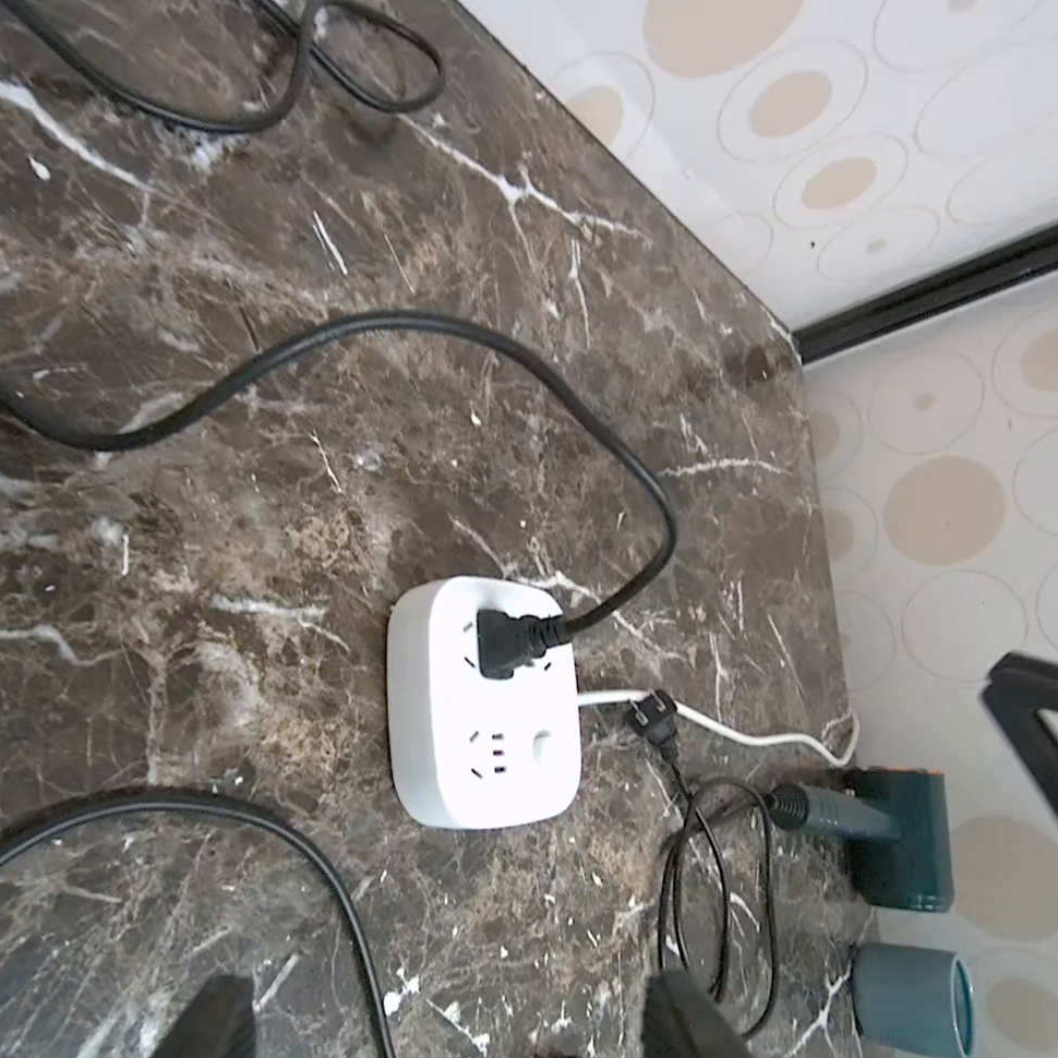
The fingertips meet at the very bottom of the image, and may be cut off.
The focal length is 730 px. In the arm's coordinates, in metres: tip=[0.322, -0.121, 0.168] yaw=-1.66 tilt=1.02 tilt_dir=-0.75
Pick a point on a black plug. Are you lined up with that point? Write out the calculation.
Black plug: at (514, 642)
Spot straight below the gripper: (38, 912)
Offset right in the picture ≈ 0.156 m
Offset up in the picture ≈ 0.088 m
Picture right, in the arm's axes = (cos(yaw), sin(yaw)) = (cos(-1.66), sin(-1.66)) = (-0.089, -0.996)
Picture up, in the arm's axes = (-sin(yaw), cos(yaw)) = (0.996, -0.089)
Move = offset right × picture right + offset up × picture up = 0.156 × (-0.089, -0.996) + 0.088 × (0.996, -0.089) = (0.074, -0.163) m
New position = tip + move = (0.322, -0.121) + (0.074, -0.163) = (0.396, -0.284) m
Distance to move = √(0.074² + (-0.163)²) = 0.179 m
Lined up (within 0.02 m)? 0.179 ≥ 0.02, so no
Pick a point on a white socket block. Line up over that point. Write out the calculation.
White socket block: at (485, 743)
Spot straight below the gripper: (38, 912)
Offset right in the picture ≈ 0.152 m
Offset up in the picture ≈ 0.051 m
Picture right, in the arm's axes = (cos(yaw), sin(yaw)) = (cos(-1.66), sin(-1.66)) = (-0.089, -0.996)
Picture up, in the arm's axes = (-sin(yaw), cos(yaw)) = (0.996, -0.089)
Move = offset right × picture right + offset up × picture up = 0.152 × (-0.089, -0.996) + 0.051 × (0.996, -0.089) = (0.037, -0.156) m
New position = tip + move = (0.322, -0.121) + (0.037, -0.156) = (0.359, -0.277) m
Distance to move = √(0.037² + (-0.156)²) = 0.160 m
Lined up already (within 0.02 m)? 0.160 ≥ 0.02, so no
